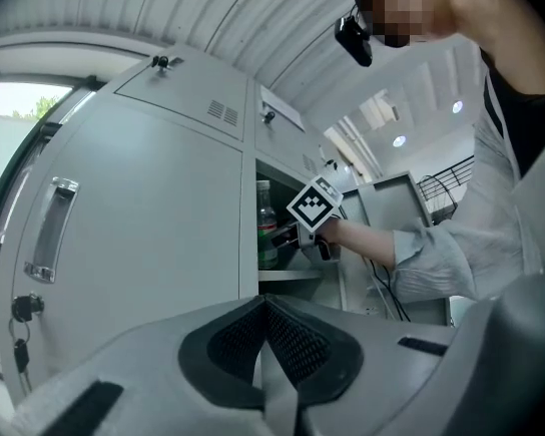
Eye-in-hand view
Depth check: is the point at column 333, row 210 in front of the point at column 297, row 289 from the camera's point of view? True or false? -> true
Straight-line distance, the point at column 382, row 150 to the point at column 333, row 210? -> 585.7 cm
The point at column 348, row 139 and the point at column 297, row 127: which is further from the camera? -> the point at column 348, row 139
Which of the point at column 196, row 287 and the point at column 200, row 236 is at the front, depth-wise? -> the point at column 196, row 287
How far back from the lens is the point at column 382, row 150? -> 430.6 cm
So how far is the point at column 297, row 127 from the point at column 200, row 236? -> 53.0 cm
